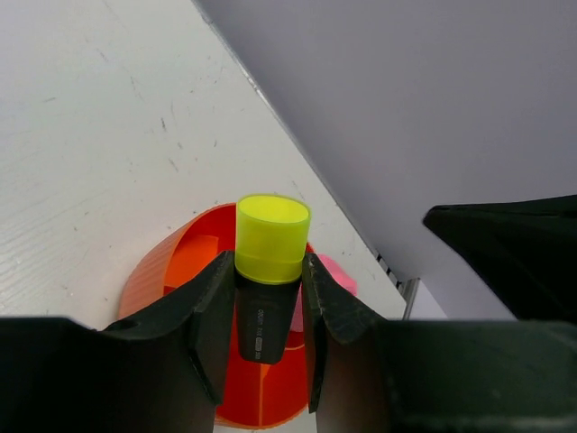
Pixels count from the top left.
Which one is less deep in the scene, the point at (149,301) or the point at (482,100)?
The point at (149,301)
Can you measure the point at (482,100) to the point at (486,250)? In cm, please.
30.8 cm
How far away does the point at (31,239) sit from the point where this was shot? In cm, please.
24.3 cm
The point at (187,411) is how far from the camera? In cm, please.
7.5 cm
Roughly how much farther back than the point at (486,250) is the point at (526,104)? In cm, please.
21.4 cm
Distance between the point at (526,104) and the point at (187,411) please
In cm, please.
47.6 cm
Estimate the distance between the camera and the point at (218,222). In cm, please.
28.2 cm
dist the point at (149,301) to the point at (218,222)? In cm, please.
9.5 cm
